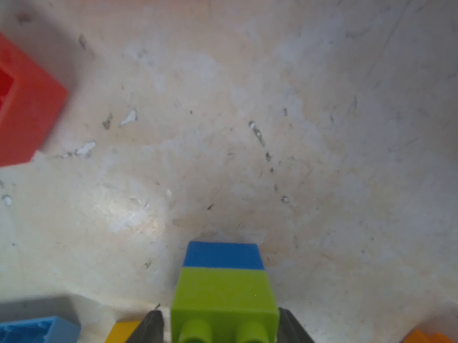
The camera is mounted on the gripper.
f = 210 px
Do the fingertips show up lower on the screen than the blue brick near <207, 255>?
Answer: yes
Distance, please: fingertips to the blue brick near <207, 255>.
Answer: roughly 1.2 in
